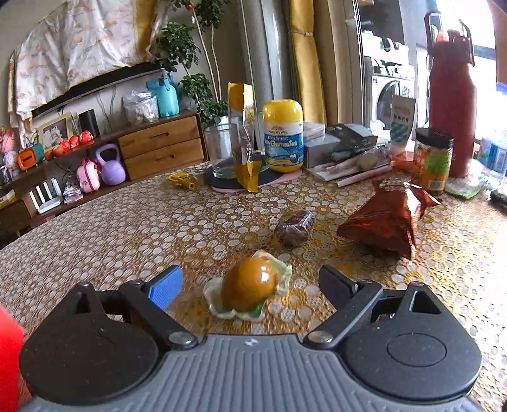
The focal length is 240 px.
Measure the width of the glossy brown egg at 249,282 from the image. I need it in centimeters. I'd estimate 3.8 cm.
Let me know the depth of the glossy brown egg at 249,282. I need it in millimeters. It's 154 mm away.
